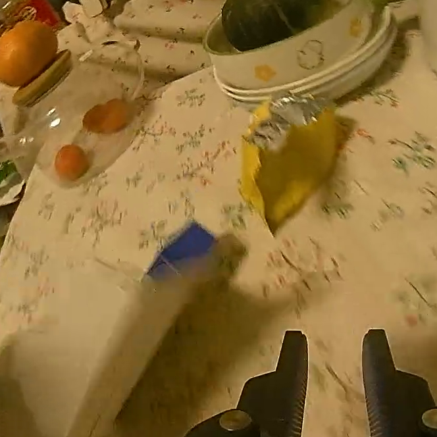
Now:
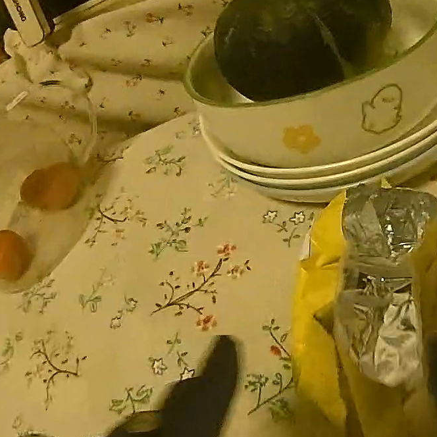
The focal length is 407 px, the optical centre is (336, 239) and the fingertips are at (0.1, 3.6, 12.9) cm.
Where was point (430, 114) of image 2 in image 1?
[343, 57]
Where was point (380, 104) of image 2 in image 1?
[308, 51]
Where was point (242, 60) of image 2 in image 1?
[235, 30]
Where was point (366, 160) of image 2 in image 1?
[301, 83]
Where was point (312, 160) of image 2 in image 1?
[270, 84]
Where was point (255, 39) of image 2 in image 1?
[241, 18]
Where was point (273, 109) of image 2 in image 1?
[247, 55]
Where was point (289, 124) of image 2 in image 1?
[257, 64]
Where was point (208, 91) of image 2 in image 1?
[218, 48]
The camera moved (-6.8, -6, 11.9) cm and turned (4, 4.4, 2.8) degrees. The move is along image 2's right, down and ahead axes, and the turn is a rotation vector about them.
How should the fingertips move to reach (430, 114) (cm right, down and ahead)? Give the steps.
Match in image 1: (343, 57)
Lens distortion: large, but it mostly cancels out here
Without the rotation = (343, 57) rotated by (-4, -4.4, -2.8) degrees = (304, 90)
Shift in x = 304 - 430 = -126 px
Pixels from centre = 304 - 336 = -32 px
Depth = (focal length * move right - pixels from centre * move ahead) / shift = (407 * (-6.8) - (-32) * 11.9) / (-126) = (-2767.6 - (-380.8)) / (-126) = -2386.8 / (-126) = 18.9 cm
Right of the camera ≈ 4.7 cm
Down from the camera ≈ -6.2 cm
From the fingertips = (right, down, depth) - fingertips = (4.7, -6.2, 18.9) - (0.1, 3.6, 12.9) = (4.6, -9.8, 6.0) cm
Between the fingers? no
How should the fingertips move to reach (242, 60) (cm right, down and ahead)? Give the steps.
Match in image 1: (235, 30)
Lens distortion: too large to triangulate
Depth by eye ≈ 17.5 cm
Right of the camera ≈ -4.4 cm
Down from the camera ≈ -8.5 cm
From the fingertips = (right, down, depth) - fingertips = (-4.4, -8.5, 17.5) - (0.1, 3.6, 12.9) = (-4.5, -12.1, 4.6) cm
Between the fingers? no
